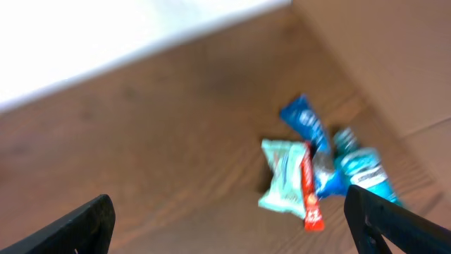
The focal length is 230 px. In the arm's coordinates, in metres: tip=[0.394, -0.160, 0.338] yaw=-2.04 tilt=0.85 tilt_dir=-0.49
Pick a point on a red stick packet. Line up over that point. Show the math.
Red stick packet: pixel (313, 221)
Going straight down, the gripper lands at: (220, 223)
Gap right in the image ≈ 0.168 m
Gap up in the image ≈ 0.005 m
Image right, in the arm's axes = (cos(yaw), sin(yaw)) = (cos(-2.04), sin(-2.04)) = (-0.452, -0.892)
Image up, in the arm's axes = (-sin(yaw), cos(yaw)) = (0.892, -0.452)
Move = gap right * image right + gap up * image up = 0.168 * (-0.452, -0.892) + 0.005 * (0.892, -0.452) = (-0.071, -0.152) m
Target = tip + move = (0.394, -0.160) + (-0.071, -0.152) = (0.323, -0.312) m
Distance to move = sqrt((-0.071)^2 + (-0.152)^2) = 0.168 m
Lined up already (within 0.02 m)? 0.168 >= 0.02, so no
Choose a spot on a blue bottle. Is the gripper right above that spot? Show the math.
Blue bottle: pixel (357, 161)
Going straight down, the gripper lands at: (220, 223)
Gap right in the image ≈ 0.249 m
Gap up in the image ≈ 0.106 m
Image right, in the arm's axes = (cos(yaw), sin(yaw)) = (cos(-2.04), sin(-2.04)) = (-0.452, -0.892)
Image up, in the arm's axes = (-sin(yaw), cos(yaw)) = (0.892, -0.452)
Move = gap right * image right + gap up * image up = 0.249 * (-0.452, -0.892) + 0.106 * (0.892, -0.452) = (-0.018, -0.270) m
Target = tip + move = (0.394, -0.160) + (-0.018, -0.270) = (0.376, -0.430) m
Distance to move = sqrt((-0.018)^2 + (-0.270)^2) = 0.271 m
Lined up (within 0.02 m)? 0.271 >= 0.02, so no
